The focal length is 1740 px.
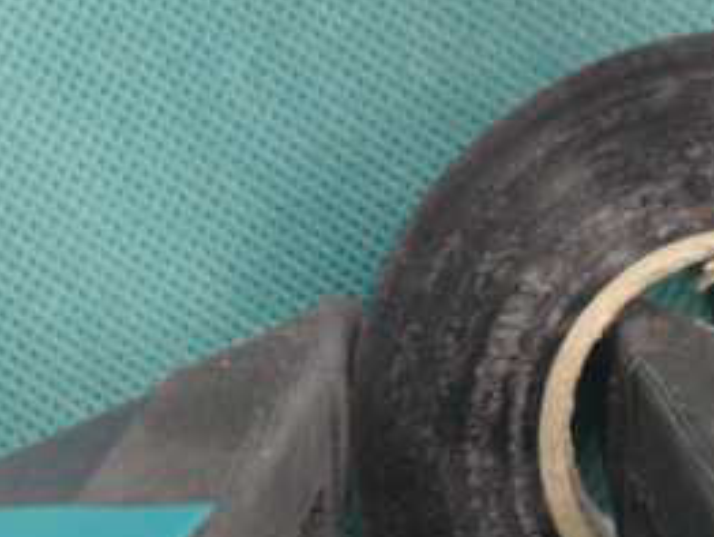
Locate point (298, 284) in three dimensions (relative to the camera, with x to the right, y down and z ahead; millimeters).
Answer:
(-6, 2, 165)

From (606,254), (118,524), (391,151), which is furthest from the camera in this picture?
(391,151)

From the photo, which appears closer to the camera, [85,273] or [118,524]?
[118,524]

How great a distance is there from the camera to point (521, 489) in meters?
0.137

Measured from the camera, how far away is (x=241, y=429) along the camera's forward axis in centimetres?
11.2

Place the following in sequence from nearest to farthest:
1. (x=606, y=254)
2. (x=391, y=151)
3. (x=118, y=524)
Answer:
(x=118, y=524), (x=606, y=254), (x=391, y=151)

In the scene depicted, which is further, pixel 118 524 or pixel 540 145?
pixel 540 145

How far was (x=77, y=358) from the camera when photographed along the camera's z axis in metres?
0.168

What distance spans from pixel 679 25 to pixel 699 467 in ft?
0.230

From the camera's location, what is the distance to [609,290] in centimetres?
13.5

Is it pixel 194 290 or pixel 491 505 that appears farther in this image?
pixel 194 290

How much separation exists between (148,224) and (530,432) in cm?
4.8

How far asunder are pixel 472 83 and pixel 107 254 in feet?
0.126

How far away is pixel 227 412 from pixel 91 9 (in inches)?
2.49

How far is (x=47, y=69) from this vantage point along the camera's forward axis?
0.167m

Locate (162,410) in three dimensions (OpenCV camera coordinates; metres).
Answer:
(-0.013, 0.009, 0.116)

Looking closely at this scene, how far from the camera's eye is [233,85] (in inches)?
6.50

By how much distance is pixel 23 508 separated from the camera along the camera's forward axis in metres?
0.097

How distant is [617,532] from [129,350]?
0.054 metres

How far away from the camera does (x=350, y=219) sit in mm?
164

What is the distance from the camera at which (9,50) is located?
16.7cm

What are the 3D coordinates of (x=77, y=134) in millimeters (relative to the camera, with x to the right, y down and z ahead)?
(-27, -13, 167)
